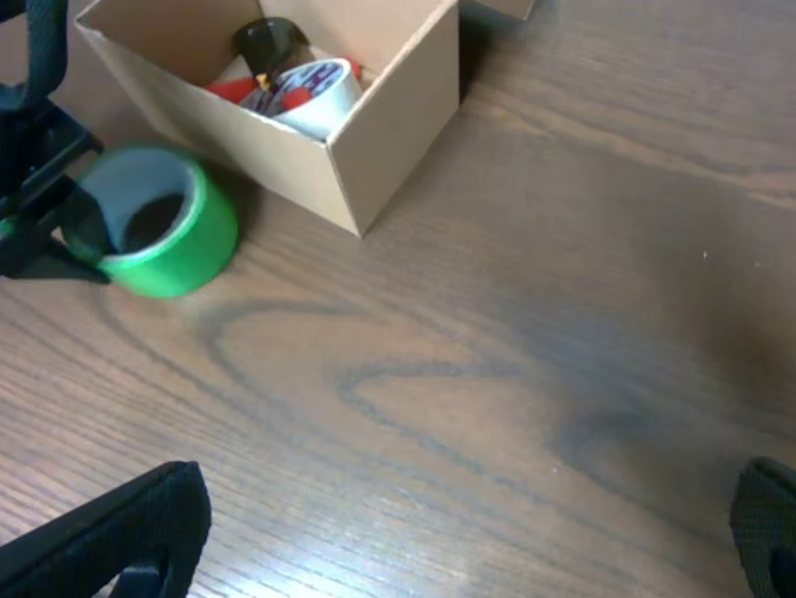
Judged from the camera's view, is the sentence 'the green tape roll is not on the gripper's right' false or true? True
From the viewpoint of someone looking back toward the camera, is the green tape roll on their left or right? Right
